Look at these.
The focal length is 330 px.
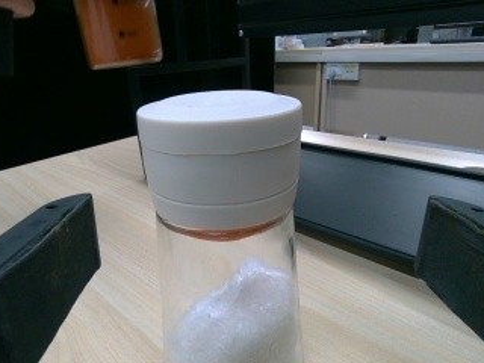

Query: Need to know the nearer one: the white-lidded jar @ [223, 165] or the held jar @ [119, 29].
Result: white-lidded jar
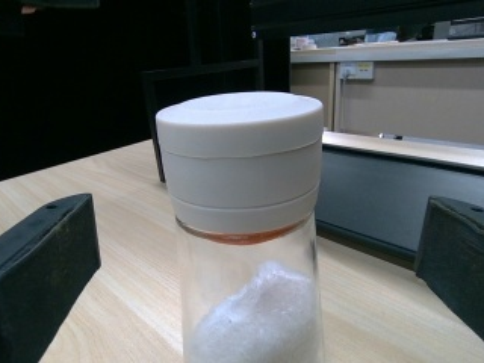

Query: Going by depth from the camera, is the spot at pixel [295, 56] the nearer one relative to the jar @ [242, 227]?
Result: no
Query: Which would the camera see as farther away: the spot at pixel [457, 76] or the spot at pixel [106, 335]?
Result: spot at pixel [457, 76]
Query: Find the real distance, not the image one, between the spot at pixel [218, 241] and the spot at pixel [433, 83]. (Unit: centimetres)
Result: 168.8
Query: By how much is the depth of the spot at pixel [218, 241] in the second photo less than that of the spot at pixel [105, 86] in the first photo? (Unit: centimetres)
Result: 128.2
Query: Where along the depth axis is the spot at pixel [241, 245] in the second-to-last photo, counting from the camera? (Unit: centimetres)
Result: 11.4
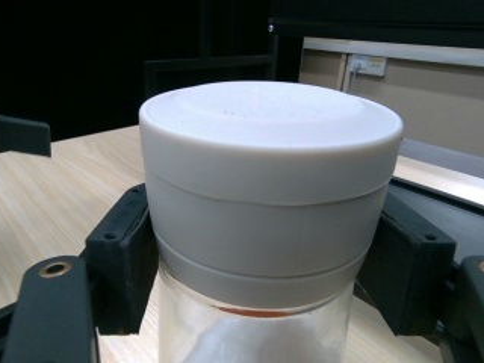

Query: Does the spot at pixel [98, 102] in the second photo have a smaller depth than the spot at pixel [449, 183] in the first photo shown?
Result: no
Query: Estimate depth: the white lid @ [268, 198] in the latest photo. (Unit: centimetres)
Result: 5.5
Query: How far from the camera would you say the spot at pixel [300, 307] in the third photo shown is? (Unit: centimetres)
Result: 6.7
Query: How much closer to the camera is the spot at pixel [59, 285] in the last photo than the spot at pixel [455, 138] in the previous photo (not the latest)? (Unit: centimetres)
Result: 145.9
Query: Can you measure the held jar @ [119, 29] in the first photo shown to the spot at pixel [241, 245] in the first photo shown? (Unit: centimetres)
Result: 21.5
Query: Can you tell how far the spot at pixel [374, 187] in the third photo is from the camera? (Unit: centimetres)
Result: 6.2
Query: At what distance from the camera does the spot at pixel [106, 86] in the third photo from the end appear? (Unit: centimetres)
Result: 139.8
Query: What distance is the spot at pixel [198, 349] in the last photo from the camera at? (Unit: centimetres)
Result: 7.3
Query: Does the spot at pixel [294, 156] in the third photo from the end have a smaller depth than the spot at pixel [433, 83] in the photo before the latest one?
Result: yes
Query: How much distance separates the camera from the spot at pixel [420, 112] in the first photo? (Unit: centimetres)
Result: 155.7
